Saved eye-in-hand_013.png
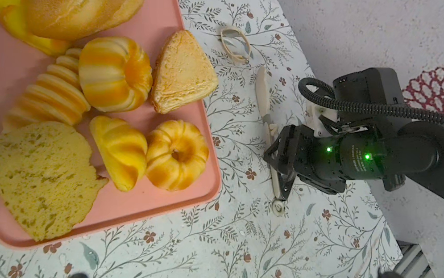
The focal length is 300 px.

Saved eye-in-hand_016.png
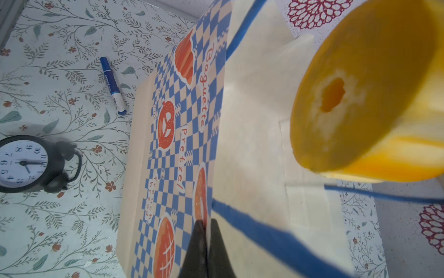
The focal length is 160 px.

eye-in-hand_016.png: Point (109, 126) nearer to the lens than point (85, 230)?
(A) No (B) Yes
A
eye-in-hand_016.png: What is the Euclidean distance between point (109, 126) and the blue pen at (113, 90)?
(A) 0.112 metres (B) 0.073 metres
B
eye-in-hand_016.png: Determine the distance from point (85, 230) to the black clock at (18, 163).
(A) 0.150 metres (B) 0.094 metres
A
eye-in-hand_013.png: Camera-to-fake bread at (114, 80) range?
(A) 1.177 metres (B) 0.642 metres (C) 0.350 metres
C
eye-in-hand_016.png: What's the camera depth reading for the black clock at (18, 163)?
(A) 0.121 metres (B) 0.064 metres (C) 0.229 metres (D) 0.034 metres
C
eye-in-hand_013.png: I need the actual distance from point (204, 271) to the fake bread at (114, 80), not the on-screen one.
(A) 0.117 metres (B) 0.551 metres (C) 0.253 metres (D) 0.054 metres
C
